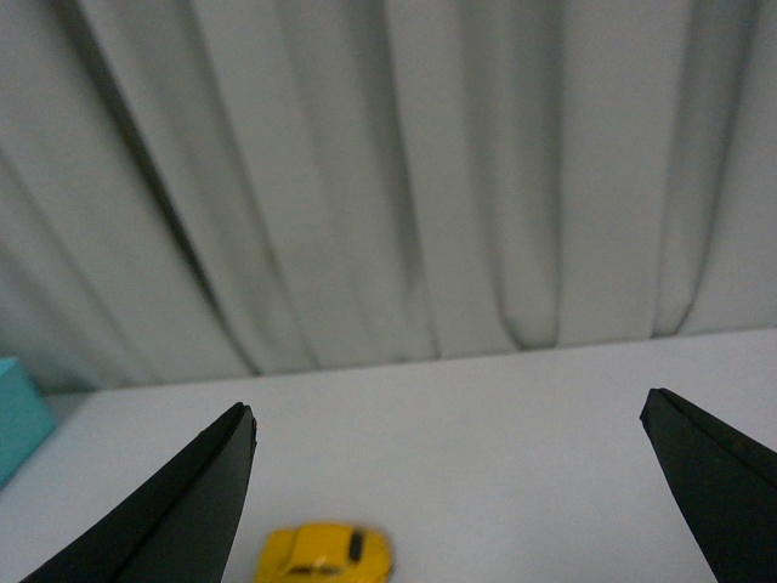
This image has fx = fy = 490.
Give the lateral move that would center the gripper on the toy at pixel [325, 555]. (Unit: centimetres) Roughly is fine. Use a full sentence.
The lateral offset of the toy at pixel [325, 555] from the gripper fingertips is 5 centimetres left.
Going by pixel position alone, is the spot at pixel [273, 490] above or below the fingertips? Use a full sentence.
The spot at pixel [273, 490] appears below the fingertips in the picture.
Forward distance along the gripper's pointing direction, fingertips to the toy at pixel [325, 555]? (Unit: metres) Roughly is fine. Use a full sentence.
The forward distance from the fingertips along the approach axis to the toy at pixel [325, 555] is 0.13 metres.
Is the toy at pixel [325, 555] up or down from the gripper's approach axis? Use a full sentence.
In the gripper's own frame, the vertical direction toward the toy at pixel [325, 555] is down.
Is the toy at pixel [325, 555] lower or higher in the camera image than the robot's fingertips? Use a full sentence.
The toy at pixel [325, 555] is lower in the camera image.
